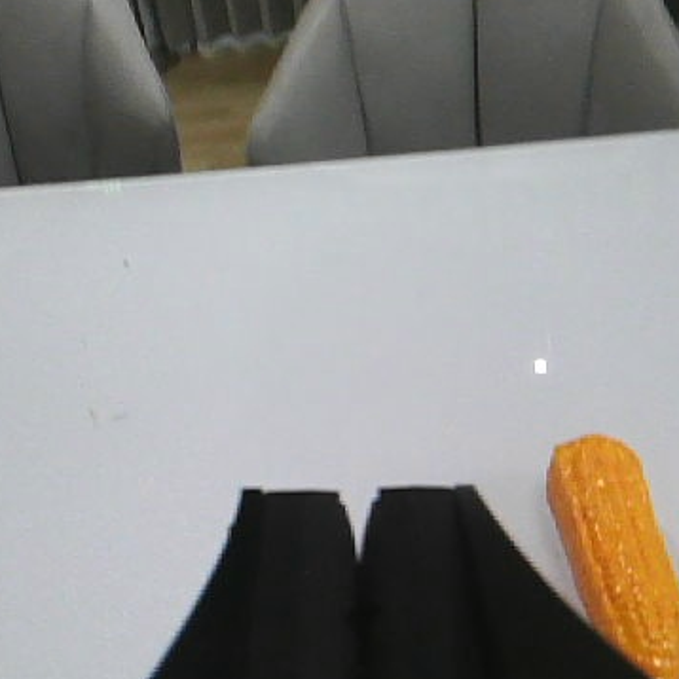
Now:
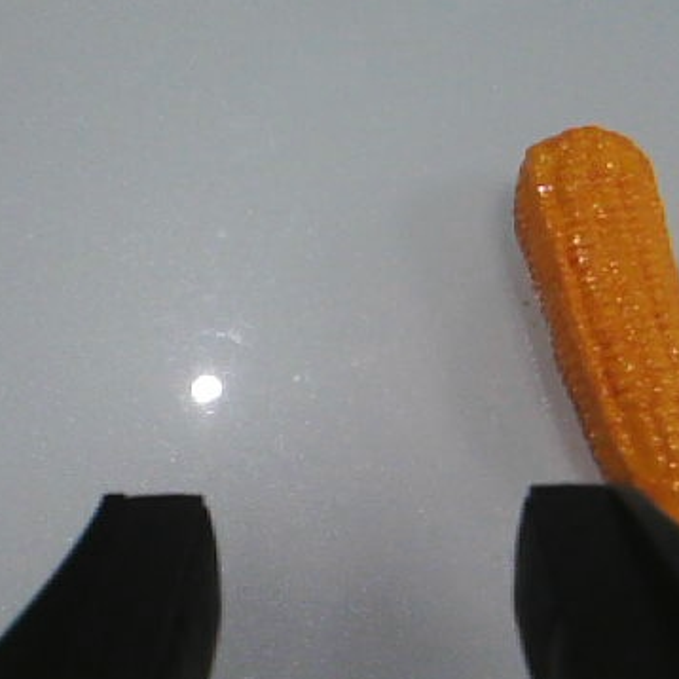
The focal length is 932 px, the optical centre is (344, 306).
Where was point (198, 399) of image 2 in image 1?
hidden
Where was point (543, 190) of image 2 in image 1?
[564, 472]
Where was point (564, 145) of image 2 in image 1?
[578, 444]
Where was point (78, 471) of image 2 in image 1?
hidden
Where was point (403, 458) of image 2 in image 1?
hidden
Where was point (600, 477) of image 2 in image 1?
hidden
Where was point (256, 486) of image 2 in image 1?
hidden
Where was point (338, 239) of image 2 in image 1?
hidden
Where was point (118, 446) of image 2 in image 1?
hidden
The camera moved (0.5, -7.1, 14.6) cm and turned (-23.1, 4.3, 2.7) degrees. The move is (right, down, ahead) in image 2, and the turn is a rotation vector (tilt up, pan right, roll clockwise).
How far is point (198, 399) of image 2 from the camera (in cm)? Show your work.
Match in image 1: hidden, so can't triangulate
Depth ≈ 31.9 cm
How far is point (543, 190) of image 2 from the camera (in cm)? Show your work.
Match in image 1: (564, 472)
Lens distortion: small
With the camera's turn undone = (564, 472) rotated by (23.1, -4.3, -2.7) degrees = (491, 82)
Shift in y = 82 - 190 = -108 px
Pixels from centre = 82 - 306 = -224 px
Depth = (focal length * move down - pixels from centre * move ahead) / shift = (932 * (-7.1) - (-224) * 14.6) / (-108) = (-6617.2 - (-3270.4)) / (-108) = -3346.8 / (-108) = 31.0 cm
